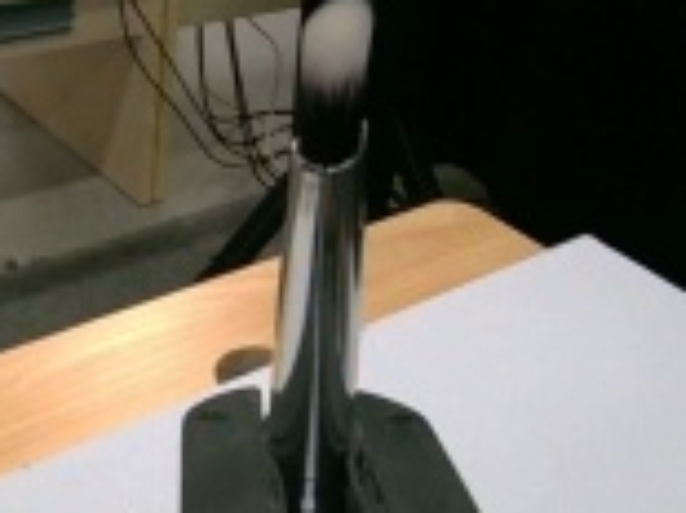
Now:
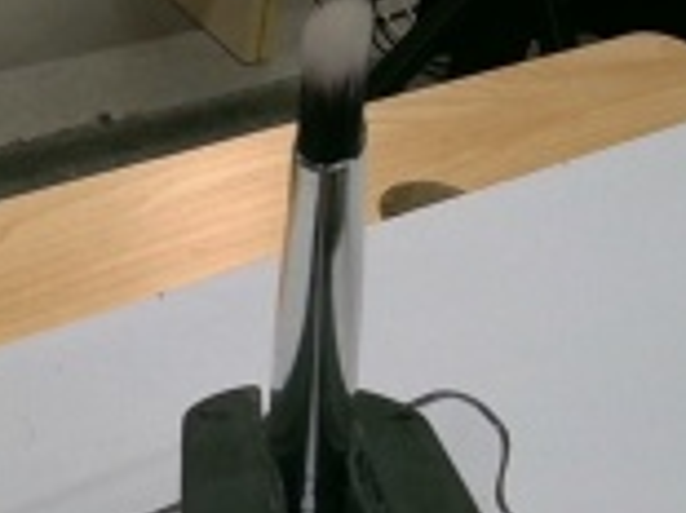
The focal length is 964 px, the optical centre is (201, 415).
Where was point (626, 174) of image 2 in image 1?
[413, 333]
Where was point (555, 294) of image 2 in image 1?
hidden
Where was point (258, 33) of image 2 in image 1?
[151, 176]
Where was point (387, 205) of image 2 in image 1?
[221, 369]
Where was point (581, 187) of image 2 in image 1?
[376, 347]
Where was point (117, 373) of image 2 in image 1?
out of view
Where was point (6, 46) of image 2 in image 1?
out of view
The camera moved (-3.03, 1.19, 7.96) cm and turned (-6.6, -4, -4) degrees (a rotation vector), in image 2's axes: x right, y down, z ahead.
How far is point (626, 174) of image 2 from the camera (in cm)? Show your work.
Same point in image 1: (413, 333)
Lens distortion: small
With the camera's turn undone = (413, 333) rotated by (6.6, 4, 4) degrees = (498, 235)
Disparity in x = 498 - 626 = -128 px
Pixels from centre = 498 - 201 = 297 px
Depth = (focal length · move right - pixels from centre · move ahead) / disparity = (964 · (-3.03) - 297 · 7.96) / (-128) = (-2920.92 - 2364.12) / (-128) = -5285.04 / (-128) = 41.3 cm
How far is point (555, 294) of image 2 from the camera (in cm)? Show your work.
Same point in image 1: hidden, so can't triangulate
Depth ≈ 35.4 cm
